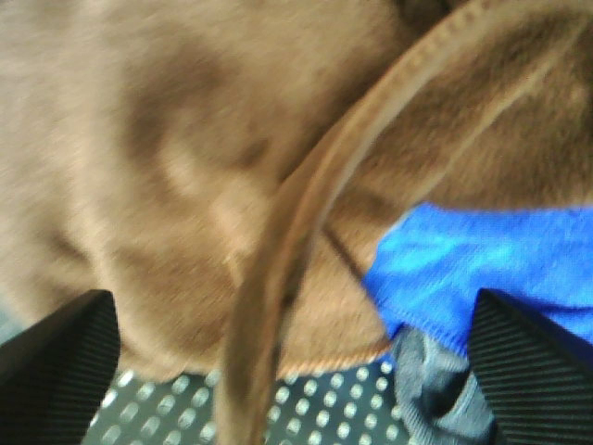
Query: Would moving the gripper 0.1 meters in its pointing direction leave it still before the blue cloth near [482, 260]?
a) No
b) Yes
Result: a) No
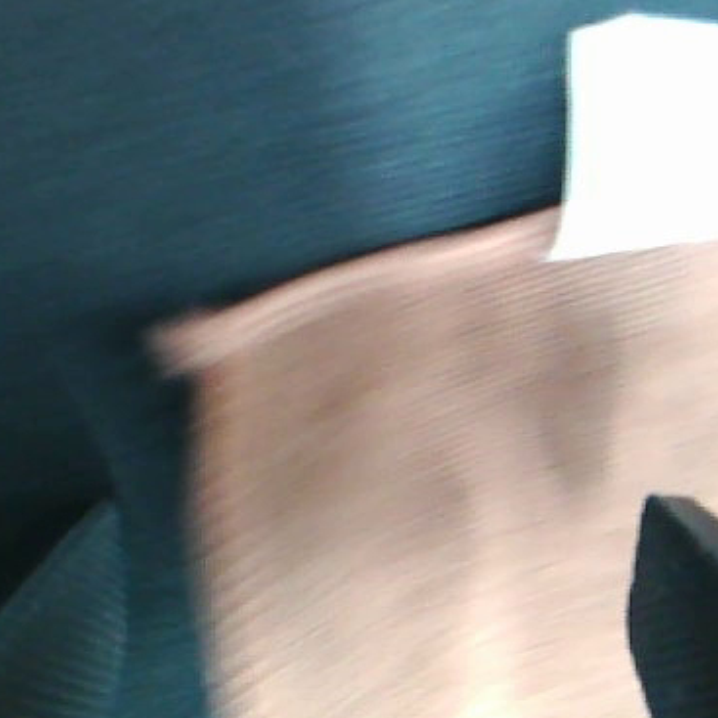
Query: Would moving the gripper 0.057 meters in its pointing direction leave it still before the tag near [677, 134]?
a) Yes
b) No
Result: b) No
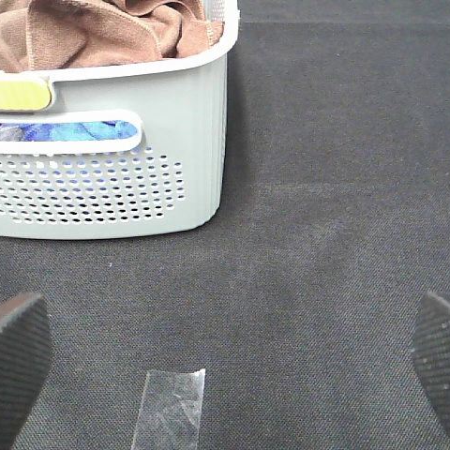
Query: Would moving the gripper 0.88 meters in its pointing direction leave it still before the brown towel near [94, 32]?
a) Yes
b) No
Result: b) No
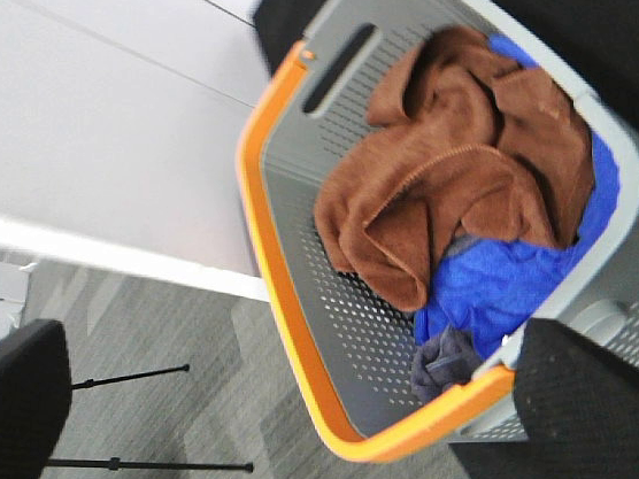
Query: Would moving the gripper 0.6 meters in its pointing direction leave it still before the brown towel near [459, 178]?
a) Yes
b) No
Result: b) No
